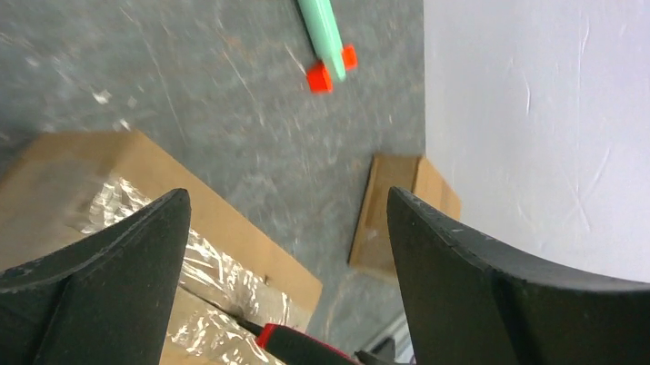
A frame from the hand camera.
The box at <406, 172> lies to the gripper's right.
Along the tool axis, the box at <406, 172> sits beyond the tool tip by 23.3 centimetres.
